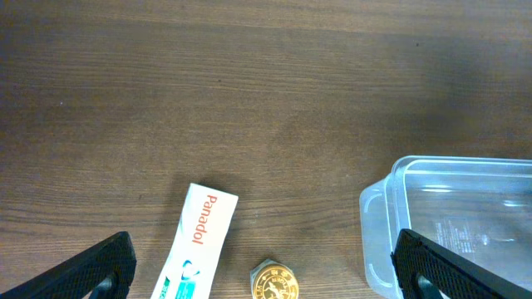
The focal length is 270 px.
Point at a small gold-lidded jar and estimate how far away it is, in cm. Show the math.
Location: (274, 282)
Edge pixels: (251, 279), (295, 279)
Apparent span = 295 - 251 = 44 px
Physical span ≈ 3.8 cm
Depth = focal length × physical span / apparent span = 270 × 3.8 / 44 = 23.3 cm
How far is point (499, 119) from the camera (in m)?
0.372
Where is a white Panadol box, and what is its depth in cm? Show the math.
Location: (189, 269)
Edge pixels: (174, 241), (218, 254)
Apparent span = √((218 - 174)² + (254 - 241)²) = 46 px
Physical span ≈ 4.4 cm
Depth = focal length × physical span / apparent span = 270 × 4.4 / 46 = 25.8 cm
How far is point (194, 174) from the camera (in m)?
0.304
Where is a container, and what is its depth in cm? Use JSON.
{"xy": [459, 198], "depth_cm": 32.5}
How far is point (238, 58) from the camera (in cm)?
36.0
